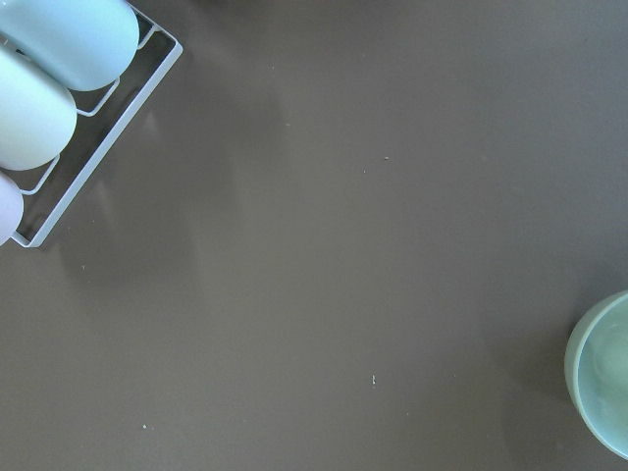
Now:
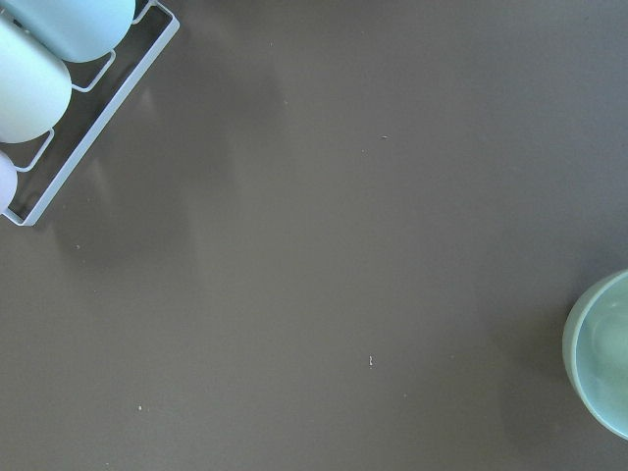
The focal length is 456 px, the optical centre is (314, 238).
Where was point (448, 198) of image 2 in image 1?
[449, 219]
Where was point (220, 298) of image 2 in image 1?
[223, 318]
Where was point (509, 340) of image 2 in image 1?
[511, 359]
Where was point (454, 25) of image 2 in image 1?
[454, 46]
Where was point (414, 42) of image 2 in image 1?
[414, 64]
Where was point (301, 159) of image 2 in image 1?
[303, 180]
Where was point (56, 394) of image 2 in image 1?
[62, 414]
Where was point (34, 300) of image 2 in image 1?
[41, 321]
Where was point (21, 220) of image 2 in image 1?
[27, 241]
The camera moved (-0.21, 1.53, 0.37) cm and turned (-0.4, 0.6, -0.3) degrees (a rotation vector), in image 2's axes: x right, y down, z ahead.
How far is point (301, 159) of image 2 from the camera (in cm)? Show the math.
Same point in image 1: (303, 180)
Lens distortion: small
Corrected for the turn = (303, 180) rotated by (0.4, -0.6, 0.3) degrees = (299, 177)
Disparity in y = 177 − 159 = 18 px
Pixels from centre = 177 − 238 = -61 px
Depth = (focal length × move down − pixels from centre × move ahead) / disparity = (456 × 1.53 − (-61) × 0.37) / 18 = (697.68 − (-22.57)) / 18 = 720.25 / 18 = 40.0 cm
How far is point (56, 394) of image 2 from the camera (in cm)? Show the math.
Same point in image 1: (62, 414)
Lens distortion: small
Corrected for the turn = (62, 414) rotated by (0.4, -0.6, 0.3) degrees = (55, 410)
Disparity in y = 410 − 394 = 16 px
Pixels from centre = 410 − 238 = 172 px
Depth = (focal length × move down − pixels from centre × move ahead) / disparity = (456 × 1.53 − 172 × 0.37) / 16 = (697.68 − 63.64) / 16 = 634.04 / 16 = 39.6 cm
